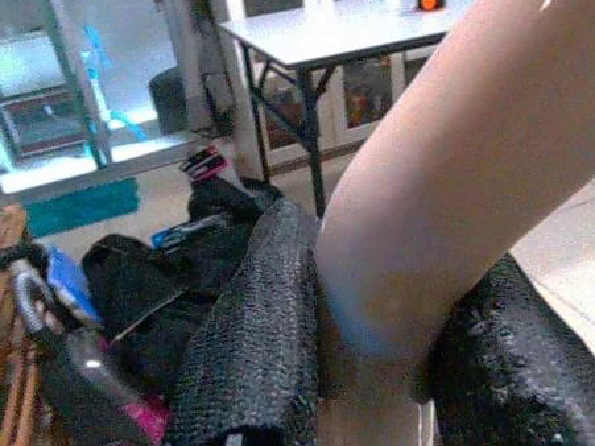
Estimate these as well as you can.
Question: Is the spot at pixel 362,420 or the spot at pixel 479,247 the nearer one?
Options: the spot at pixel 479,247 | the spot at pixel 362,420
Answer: the spot at pixel 479,247

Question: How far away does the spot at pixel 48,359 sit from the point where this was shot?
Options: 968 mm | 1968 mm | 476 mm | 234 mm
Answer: 968 mm

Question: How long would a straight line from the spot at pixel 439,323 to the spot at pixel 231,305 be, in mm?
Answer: 27 mm.

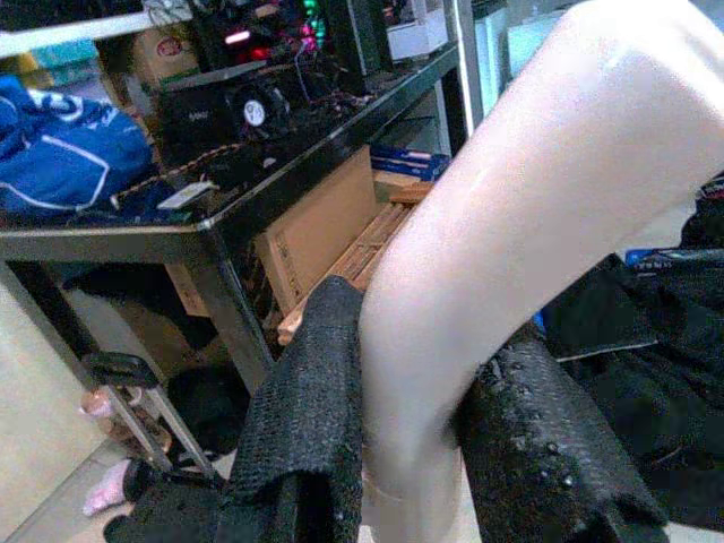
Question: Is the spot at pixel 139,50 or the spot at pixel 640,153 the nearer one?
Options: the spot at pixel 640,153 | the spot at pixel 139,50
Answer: the spot at pixel 640,153

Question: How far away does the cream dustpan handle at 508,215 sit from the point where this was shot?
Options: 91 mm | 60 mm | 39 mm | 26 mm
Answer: 60 mm

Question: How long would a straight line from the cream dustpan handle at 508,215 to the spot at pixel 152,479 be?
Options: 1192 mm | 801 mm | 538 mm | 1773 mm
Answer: 1192 mm

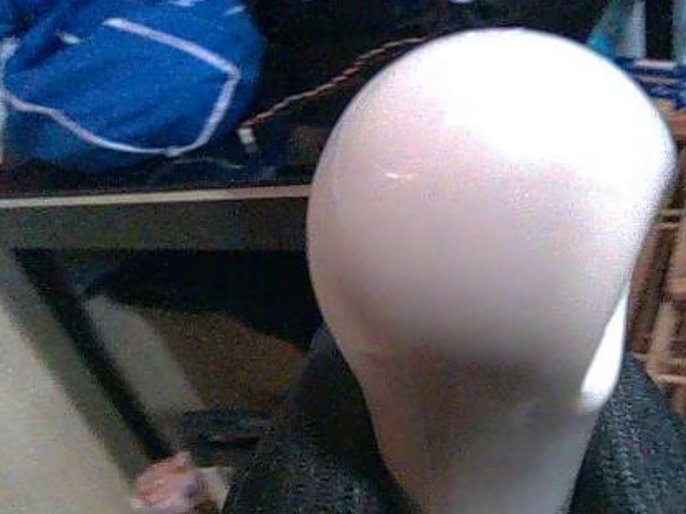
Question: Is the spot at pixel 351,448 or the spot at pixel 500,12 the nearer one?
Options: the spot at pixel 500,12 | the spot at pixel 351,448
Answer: the spot at pixel 351,448

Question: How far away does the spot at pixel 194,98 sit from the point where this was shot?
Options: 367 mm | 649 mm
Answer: 649 mm

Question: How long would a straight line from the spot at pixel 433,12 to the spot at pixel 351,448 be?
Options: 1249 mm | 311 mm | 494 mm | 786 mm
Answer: 786 mm

